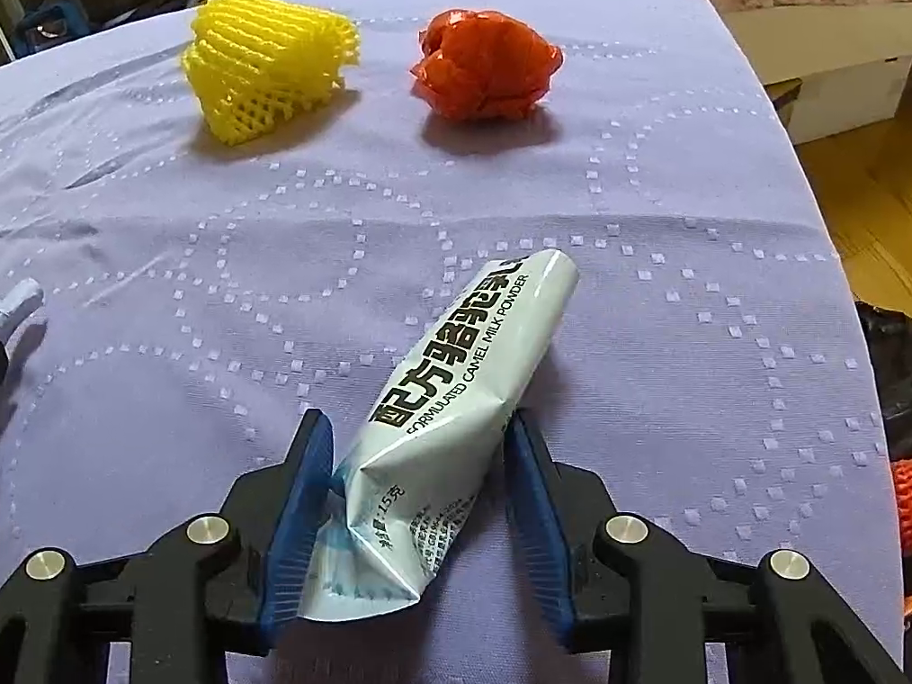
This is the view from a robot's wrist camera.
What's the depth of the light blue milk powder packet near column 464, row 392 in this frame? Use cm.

It's about 10.6 cm away.

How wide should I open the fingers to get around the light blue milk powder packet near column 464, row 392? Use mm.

26 mm wide.

